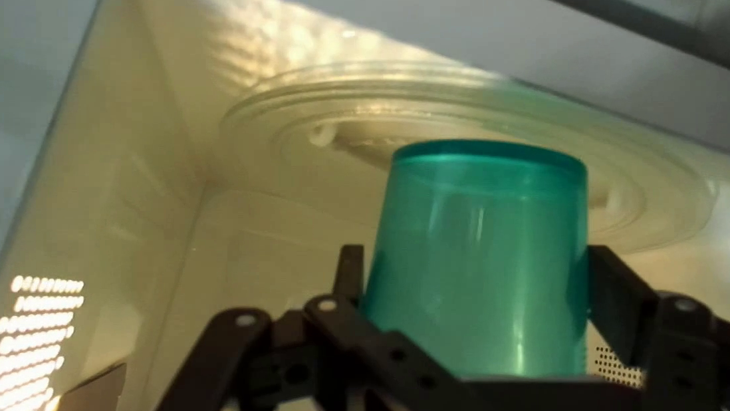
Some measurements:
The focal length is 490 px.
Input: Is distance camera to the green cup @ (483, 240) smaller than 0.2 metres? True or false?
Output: true
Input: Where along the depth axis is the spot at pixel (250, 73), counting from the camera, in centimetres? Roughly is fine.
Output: Depth: 18 centimetres.
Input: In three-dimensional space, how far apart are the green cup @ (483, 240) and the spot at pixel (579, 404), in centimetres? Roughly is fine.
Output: I'd say 6 centimetres.
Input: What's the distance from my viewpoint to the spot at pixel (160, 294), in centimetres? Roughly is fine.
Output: The depth is 30 centimetres.
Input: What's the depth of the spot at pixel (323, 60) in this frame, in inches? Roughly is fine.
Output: It's roughly 6 inches from the lens.
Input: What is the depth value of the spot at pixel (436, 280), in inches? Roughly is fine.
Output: Looks like 6 inches.
